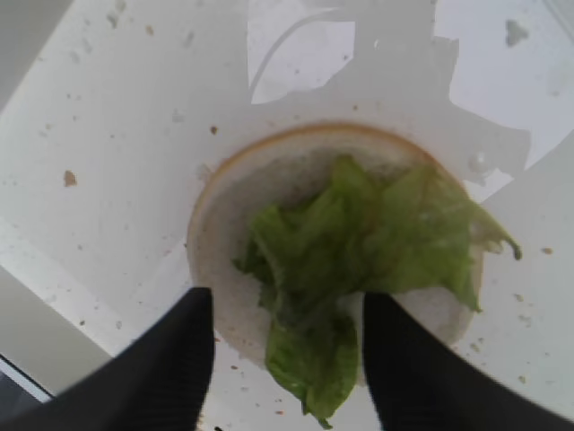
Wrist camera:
(1) Vertically, in the gripper's view, how far is the bun at (225, 233) from the jaws' center line in millimetres?
Solution: 13 up
(2) Which way, and how far, should the hand shift sideways to be centered on the bun at (225, 233) in millimetres?
Solution: 20 left
(3) from the fingertips, is the lettuce at (360, 261) under 40 millimetres away
(yes/no)
Solution: yes
(4) How far in front of the end effector tip, along its axis, is the bun at (225, 233) in millimetres? Number only.
Solution: 30
